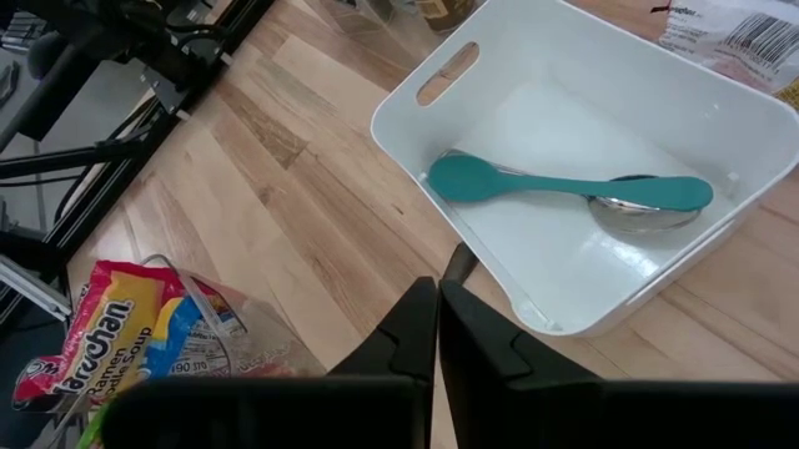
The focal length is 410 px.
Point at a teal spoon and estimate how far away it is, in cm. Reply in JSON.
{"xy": [465, 178], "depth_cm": 30.4}
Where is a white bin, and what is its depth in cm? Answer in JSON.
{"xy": [576, 104], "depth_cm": 29.6}
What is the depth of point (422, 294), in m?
0.091
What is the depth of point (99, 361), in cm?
26.1
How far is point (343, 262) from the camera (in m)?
0.354
